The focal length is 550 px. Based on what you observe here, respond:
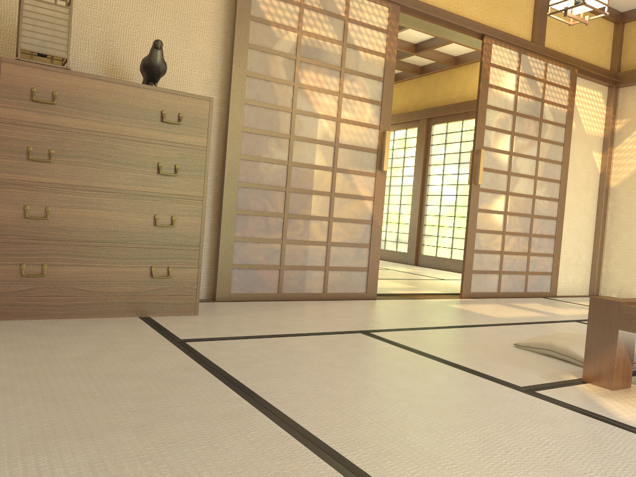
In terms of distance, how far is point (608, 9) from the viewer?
18.5 feet

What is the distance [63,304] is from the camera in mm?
2659

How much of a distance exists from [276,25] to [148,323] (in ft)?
7.05

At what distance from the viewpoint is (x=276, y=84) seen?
3711mm

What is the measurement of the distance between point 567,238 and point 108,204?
15.3ft

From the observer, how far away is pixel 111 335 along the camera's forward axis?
2407 mm

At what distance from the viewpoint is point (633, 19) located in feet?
18.7

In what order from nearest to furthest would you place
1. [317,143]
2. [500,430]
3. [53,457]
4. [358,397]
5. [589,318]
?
[53,457]
[500,430]
[358,397]
[589,318]
[317,143]

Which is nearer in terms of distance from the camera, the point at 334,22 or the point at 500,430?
the point at 500,430

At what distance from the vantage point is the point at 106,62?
323 centimetres

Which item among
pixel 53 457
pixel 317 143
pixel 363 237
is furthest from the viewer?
pixel 363 237

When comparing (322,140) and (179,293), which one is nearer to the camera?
(179,293)

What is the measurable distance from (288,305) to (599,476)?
2437mm

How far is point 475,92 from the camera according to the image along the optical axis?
7533 millimetres

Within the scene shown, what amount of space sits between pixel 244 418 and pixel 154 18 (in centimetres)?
271

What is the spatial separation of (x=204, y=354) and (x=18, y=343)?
73 cm

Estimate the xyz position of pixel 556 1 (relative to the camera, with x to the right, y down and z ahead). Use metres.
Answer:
(1.31, -1.30, 3.03)

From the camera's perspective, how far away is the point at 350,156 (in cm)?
407

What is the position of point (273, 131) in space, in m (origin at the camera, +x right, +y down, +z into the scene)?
(-0.30, -0.72, 3.72)

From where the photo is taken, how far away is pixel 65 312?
8.75 ft

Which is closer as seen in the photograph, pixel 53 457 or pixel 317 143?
pixel 53 457

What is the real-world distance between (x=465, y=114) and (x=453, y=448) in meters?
6.81

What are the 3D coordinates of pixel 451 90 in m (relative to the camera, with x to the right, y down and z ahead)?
(1.92, -2.12, 7.93)
